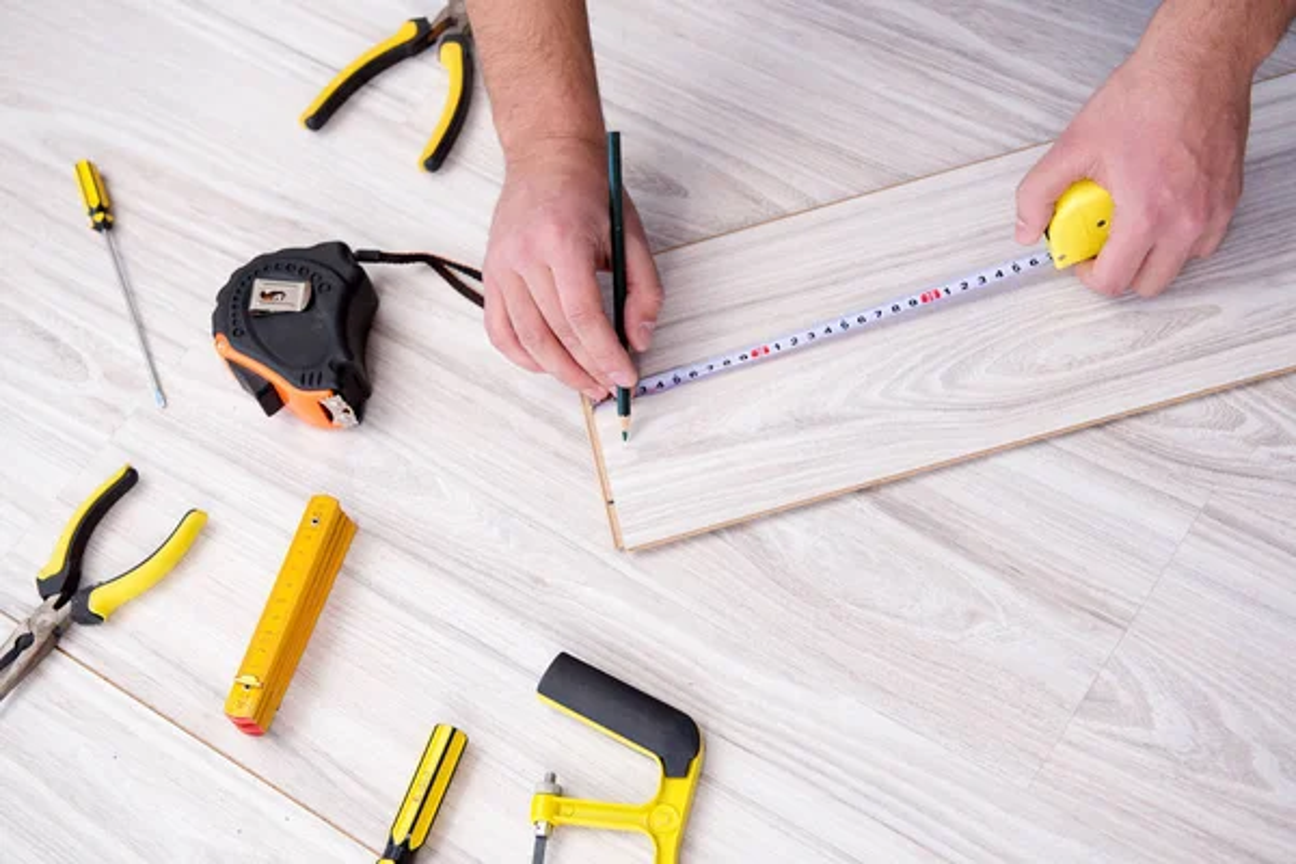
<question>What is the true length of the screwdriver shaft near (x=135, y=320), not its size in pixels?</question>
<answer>Best guess, 114 mm.</answer>
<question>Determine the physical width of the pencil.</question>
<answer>Something like 7 mm.</answer>
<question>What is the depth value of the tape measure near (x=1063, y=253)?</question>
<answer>Somewhere near 937 mm.</answer>
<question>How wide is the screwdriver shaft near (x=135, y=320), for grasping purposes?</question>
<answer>My estimate is 4 mm.</answer>
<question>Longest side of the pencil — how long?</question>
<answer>It's 168 mm long.</answer>
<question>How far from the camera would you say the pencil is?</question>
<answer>Maybe 928 mm.</answer>
